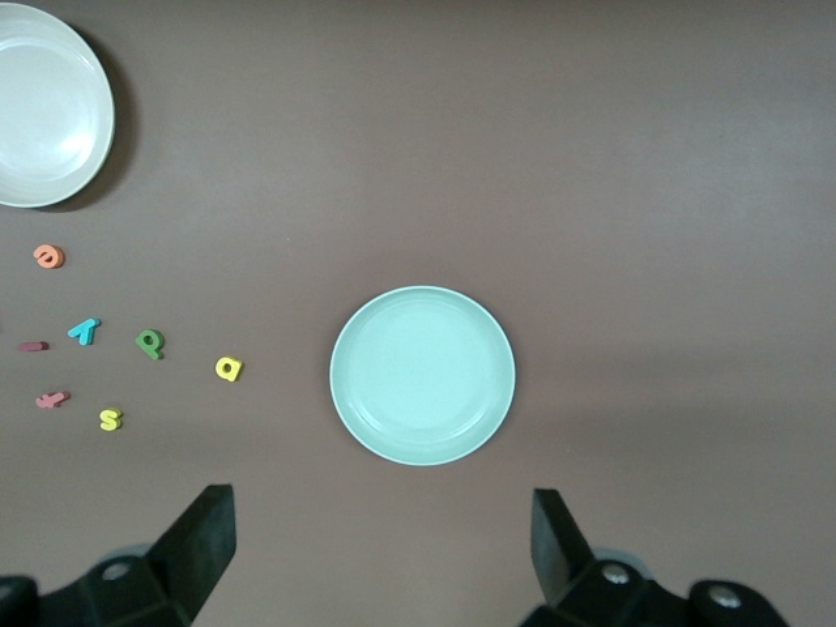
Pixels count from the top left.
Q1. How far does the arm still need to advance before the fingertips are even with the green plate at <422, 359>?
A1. 39.5 centimeters

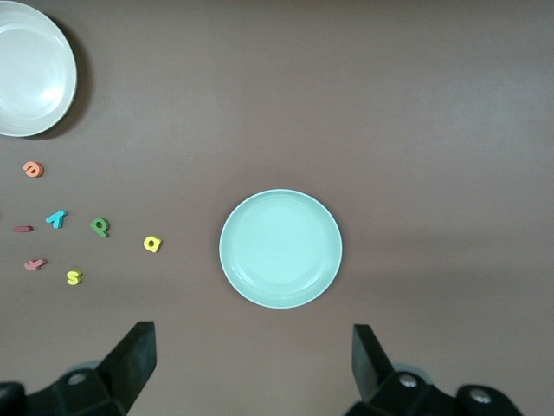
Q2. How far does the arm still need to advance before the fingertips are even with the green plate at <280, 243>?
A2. 39.5 centimeters

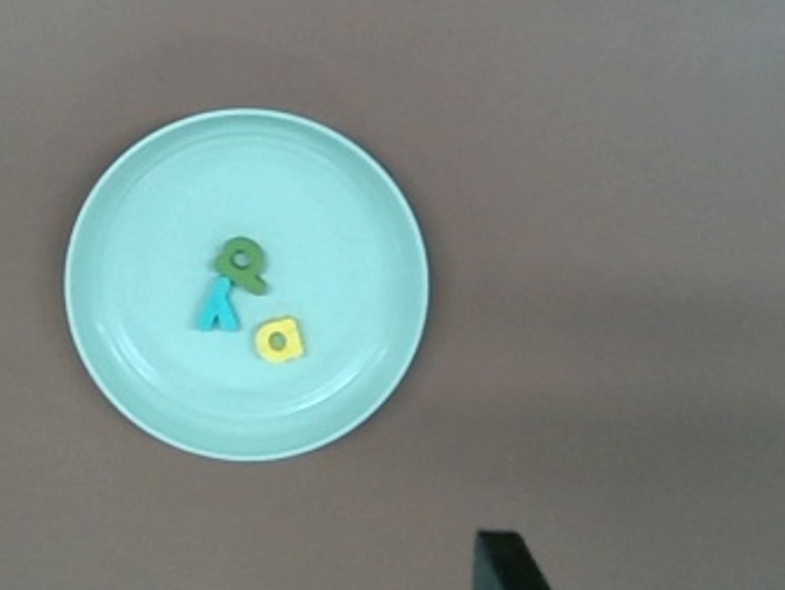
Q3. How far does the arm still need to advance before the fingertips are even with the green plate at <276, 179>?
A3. 35.1 centimeters

